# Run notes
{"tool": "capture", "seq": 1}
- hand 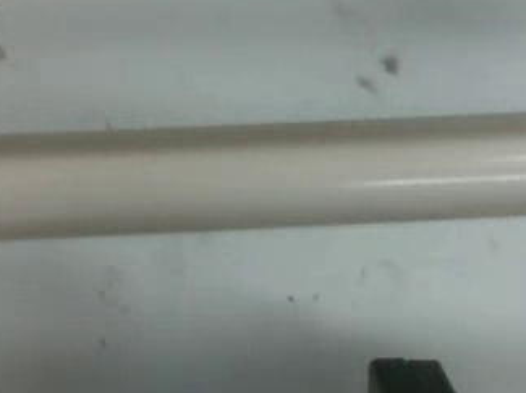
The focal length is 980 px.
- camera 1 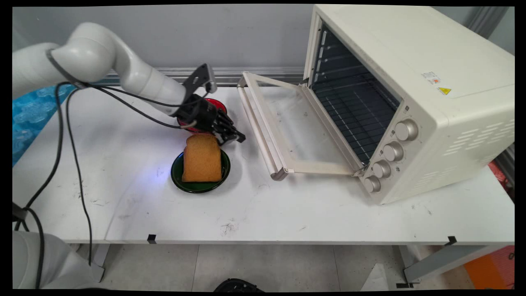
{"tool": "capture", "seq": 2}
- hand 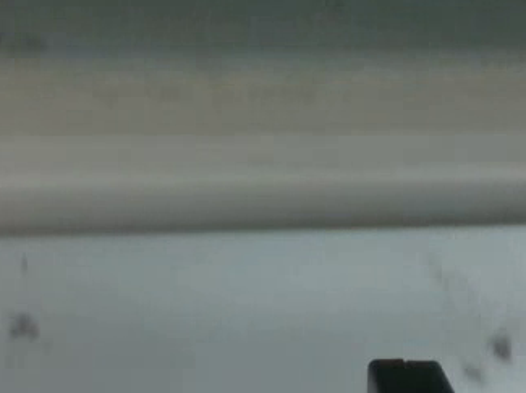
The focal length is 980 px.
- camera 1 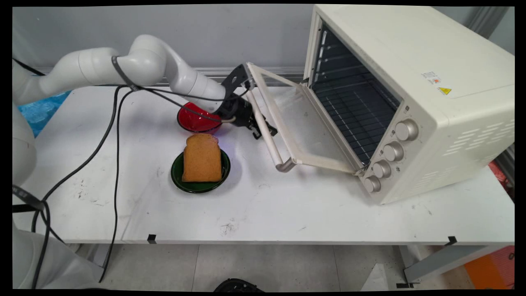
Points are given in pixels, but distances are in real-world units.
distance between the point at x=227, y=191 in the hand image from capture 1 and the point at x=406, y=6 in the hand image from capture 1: 18.2 cm.
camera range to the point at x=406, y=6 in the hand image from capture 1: 34.0 cm.
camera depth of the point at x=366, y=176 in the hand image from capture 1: 18.1 cm.
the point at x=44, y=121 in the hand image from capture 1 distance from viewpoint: 31.4 cm.
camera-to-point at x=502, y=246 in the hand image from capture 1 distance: 29.9 cm.
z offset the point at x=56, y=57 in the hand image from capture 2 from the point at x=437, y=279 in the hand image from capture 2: 4.3 cm.
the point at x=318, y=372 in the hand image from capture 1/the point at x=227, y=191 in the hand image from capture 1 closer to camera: The point at x=227, y=191 in the hand image from capture 1.
